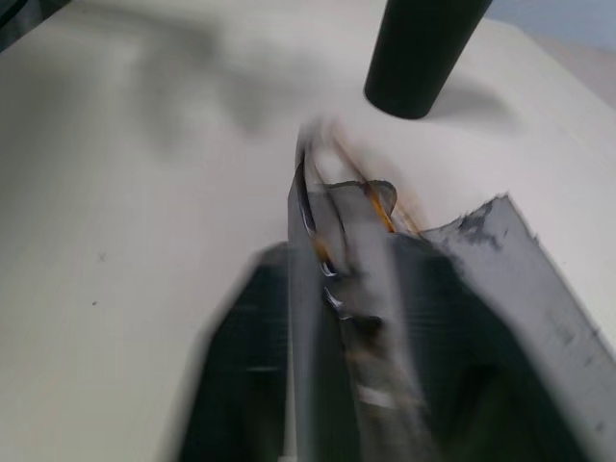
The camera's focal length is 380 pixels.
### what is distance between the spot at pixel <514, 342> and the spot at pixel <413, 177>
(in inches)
Somewhere around 7.7 in.

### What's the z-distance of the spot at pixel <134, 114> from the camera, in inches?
9.4 in.

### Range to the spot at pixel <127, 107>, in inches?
About 9.5 in from the camera.

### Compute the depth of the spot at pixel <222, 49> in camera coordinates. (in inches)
13.0 in.

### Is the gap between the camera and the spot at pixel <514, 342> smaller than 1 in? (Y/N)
N

